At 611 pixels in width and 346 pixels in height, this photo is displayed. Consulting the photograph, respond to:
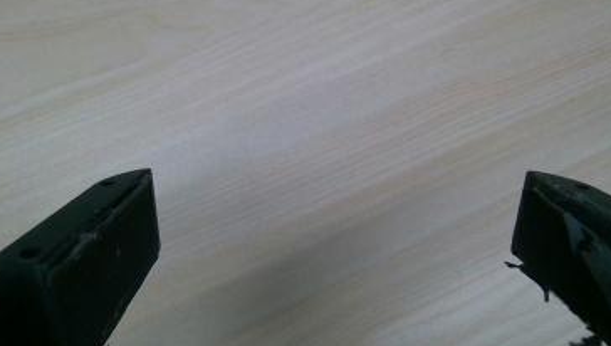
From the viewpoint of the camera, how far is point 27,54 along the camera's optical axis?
0.160m

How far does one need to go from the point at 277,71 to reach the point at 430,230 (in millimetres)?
97

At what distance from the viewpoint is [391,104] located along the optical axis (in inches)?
6.50

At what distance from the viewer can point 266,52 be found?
16.8 cm

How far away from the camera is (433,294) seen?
0.145 metres

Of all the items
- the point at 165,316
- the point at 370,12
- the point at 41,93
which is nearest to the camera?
the point at 165,316

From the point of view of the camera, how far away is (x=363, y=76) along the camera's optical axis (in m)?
0.168

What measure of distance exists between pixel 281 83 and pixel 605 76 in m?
0.159

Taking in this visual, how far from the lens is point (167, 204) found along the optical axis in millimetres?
146

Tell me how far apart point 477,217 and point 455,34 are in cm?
9.1

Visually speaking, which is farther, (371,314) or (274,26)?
(274,26)

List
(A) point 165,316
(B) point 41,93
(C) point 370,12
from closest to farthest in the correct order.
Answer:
(A) point 165,316, (B) point 41,93, (C) point 370,12

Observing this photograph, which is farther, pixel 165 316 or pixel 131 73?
pixel 131 73

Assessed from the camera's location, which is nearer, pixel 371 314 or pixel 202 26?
pixel 371 314

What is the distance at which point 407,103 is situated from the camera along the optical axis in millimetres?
166

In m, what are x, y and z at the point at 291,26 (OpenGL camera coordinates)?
(-0.007, 0.071, -0.173)

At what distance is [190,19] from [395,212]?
130mm

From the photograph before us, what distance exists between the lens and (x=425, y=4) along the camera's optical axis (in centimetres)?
18.2

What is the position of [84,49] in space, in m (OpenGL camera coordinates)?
(-0.101, 0.057, -0.162)

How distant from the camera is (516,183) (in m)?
0.160

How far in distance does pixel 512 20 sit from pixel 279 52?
0.121 m

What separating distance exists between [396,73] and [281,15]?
0.205 ft

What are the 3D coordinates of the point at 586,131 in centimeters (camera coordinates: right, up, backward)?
(13.1, 1.9, -16.9)
